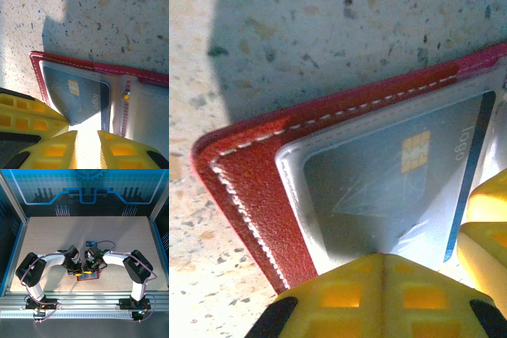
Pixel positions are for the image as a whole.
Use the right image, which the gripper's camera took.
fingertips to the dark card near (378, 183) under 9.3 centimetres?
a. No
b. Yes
b

